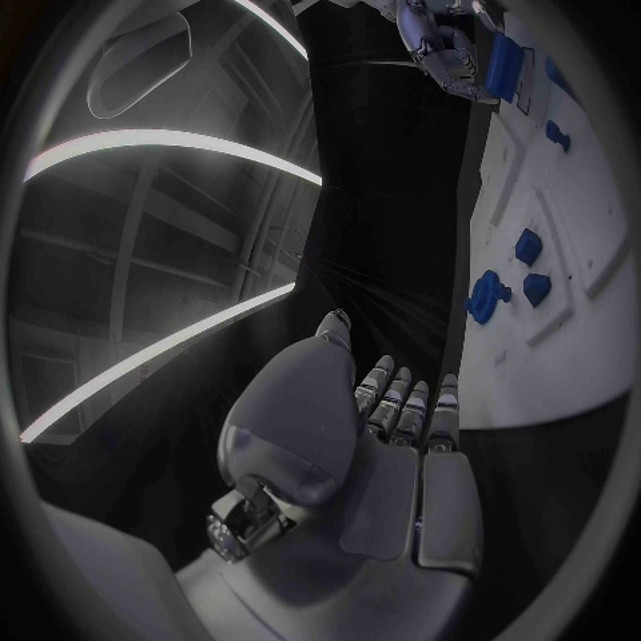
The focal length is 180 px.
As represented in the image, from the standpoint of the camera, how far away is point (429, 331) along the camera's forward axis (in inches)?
39.70

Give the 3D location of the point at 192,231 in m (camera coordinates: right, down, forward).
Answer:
(-1.422, -0.782, 1.591)

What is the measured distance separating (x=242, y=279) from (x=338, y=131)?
66.72 inches

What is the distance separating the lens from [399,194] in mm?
1125

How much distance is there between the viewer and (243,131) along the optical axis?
1688mm

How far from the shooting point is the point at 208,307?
85.00 inches

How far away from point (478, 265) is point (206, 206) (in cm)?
238.4

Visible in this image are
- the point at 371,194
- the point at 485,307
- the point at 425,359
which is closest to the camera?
the point at 485,307

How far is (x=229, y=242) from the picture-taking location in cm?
202.1

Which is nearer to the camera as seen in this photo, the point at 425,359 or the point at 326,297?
the point at 425,359

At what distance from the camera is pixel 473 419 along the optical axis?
0.465 ft

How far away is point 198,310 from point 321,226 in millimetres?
1802

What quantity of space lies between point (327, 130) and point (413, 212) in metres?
0.808

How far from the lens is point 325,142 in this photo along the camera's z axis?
45.74 inches

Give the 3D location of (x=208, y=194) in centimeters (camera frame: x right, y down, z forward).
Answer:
(-131.7, -117.2, 165.6)

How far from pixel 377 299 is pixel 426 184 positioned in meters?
0.726

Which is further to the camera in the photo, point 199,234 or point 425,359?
point 199,234

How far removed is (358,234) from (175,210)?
5.947ft

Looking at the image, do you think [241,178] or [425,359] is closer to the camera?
[425,359]

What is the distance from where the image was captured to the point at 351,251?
4.410 ft

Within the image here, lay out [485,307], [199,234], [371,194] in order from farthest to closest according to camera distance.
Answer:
[199,234] > [371,194] > [485,307]

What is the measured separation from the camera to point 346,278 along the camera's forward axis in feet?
4.399

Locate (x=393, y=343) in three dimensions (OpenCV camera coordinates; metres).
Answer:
(0.434, 0.114, 1.061)
